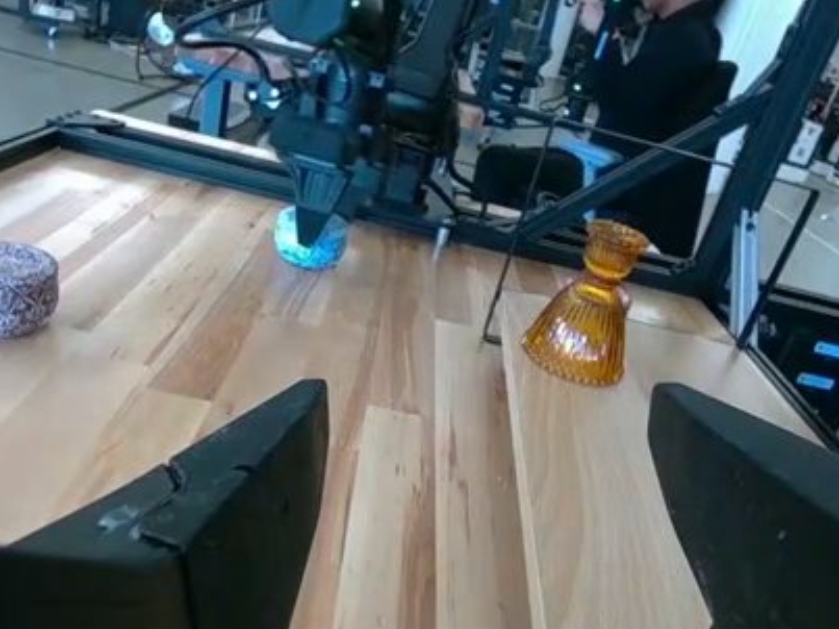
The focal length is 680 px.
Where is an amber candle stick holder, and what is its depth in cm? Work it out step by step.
Position in the image: (577, 332)
Endpoints: (565, 378), (617, 222)
Apparent size = √((617 − 565)² + (378 − 222)²) = 164 px
Physical size ≈ 11.2 cm
Distance = focal length × physical size ÷ apparent size = 680 × 11.2 ÷ 164 = 46.4 cm
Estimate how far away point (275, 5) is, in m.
0.471
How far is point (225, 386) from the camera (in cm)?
40.9
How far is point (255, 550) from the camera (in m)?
0.075
